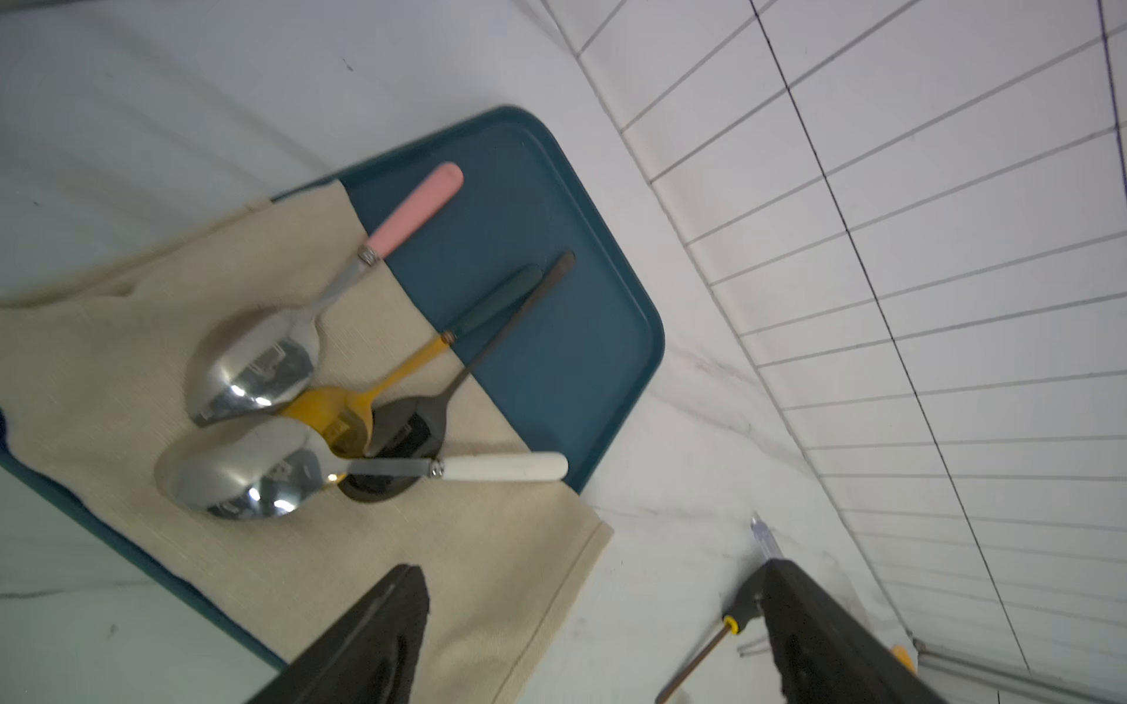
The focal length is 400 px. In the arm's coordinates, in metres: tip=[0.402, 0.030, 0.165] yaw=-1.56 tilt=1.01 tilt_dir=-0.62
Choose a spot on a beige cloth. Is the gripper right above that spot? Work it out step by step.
Beige cloth: pixel (151, 315)
Spot straight below the gripper: (378, 523)
Gap right in the picture ≈ -0.097 m
Gap up in the picture ≈ 0.081 m
Picture right, in the arm's axes = (cos(yaw), sin(yaw)) = (cos(-1.56), sin(-1.56)) = (0.011, -1.000)
Picture up, in the arm's axes = (-sin(yaw), cos(yaw)) = (1.000, 0.011)
Move = gap right × picture right + gap up × picture up = -0.097 × (0.011, -1.000) + 0.081 × (1.000, 0.011) = (0.080, 0.098) m
Target = tip + move = (0.402, 0.030) + (0.080, 0.098) = (0.482, 0.128) m
Distance to move = √(0.080² + 0.098²) = 0.127 m
Lined up (within 0.02 m)? 0.127 ≥ 0.02, so no
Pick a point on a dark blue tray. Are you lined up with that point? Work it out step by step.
Dark blue tray: pixel (597, 342)
Spot straight below the gripper: (378, 523)
Gap right in the picture ≈ 0.164 m
Gap up in the picture ≈ 0.125 m
Picture right, in the arm's axes = (cos(yaw), sin(yaw)) = (cos(-1.56), sin(-1.56)) = (0.011, -1.000)
Picture up, in the arm's axes = (-sin(yaw), cos(yaw)) = (1.000, 0.011)
Move = gap right × picture right + gap up × picture up = 0.164 × (0.011, -1.000) + 0.125 × (1.000, 0.011) = (0.127, -0.163) m
Target = tip + move = (0.402, 0.030) + (0.127, -0.163) = (0.529, -0.133) m
Distance to move = √(0.127² + (-0.163)²) = 0.207 m
Lined up (within 0.02 m)? 0.207 ≥ 0.02, so no
